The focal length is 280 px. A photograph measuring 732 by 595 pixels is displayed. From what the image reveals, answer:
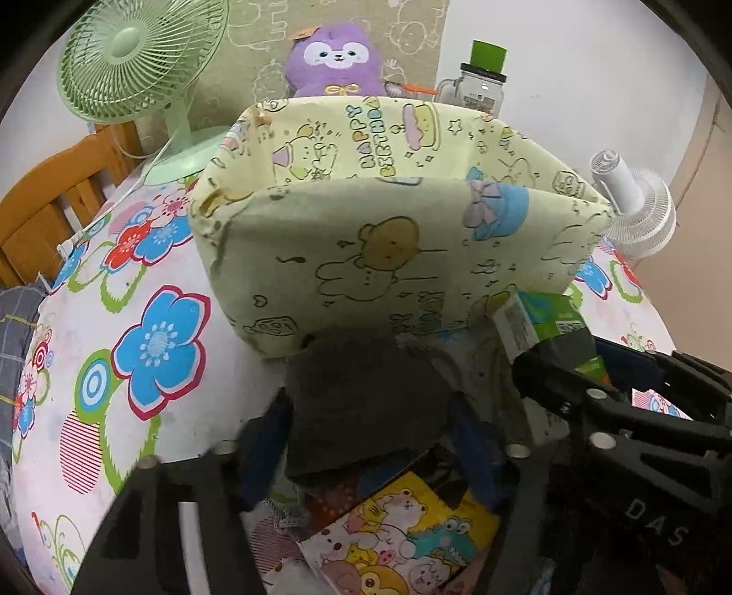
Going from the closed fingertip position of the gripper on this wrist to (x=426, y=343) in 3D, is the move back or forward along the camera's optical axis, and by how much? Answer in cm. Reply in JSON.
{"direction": "forward", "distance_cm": 3.0}

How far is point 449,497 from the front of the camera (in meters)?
0.089

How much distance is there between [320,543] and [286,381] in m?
0.069

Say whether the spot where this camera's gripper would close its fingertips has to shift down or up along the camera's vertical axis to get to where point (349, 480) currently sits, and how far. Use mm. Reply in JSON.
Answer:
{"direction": "down", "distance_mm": 33}

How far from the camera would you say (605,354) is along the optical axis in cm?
11.1

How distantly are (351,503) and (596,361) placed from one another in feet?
0.442

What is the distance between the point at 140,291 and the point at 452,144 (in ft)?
0.933

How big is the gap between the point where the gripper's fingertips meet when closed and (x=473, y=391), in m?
0.061

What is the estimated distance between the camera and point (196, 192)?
7.0 cm

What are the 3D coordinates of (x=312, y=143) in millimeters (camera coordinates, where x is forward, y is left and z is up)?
(180, 43, 134)

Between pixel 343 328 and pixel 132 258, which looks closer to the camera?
pixel 343 328

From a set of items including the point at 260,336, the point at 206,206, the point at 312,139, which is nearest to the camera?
the point at 206,206

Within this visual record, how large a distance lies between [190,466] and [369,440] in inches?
2.55

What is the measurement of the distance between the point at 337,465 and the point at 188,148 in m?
0.427

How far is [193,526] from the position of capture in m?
0.092

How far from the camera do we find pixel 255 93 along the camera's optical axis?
33.6cm

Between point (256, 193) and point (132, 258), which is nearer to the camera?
point (256, 193)

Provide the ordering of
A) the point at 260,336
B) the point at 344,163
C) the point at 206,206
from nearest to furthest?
the point at 206,206
the point at 260,336
the point at 344,163

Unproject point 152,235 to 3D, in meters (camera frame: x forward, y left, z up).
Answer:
(0.206, 0.212, 0.083)

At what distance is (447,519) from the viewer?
0.083 metres

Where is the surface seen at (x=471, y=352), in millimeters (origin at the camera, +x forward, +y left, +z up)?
(160, -61, -19)

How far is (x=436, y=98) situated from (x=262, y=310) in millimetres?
454

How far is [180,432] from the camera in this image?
119 mm

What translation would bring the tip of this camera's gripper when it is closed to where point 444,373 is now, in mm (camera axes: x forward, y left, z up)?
(21, -42, 5)

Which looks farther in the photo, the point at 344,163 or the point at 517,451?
the point at 344,163

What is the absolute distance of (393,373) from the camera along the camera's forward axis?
0.367ft

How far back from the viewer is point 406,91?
309 millimetres
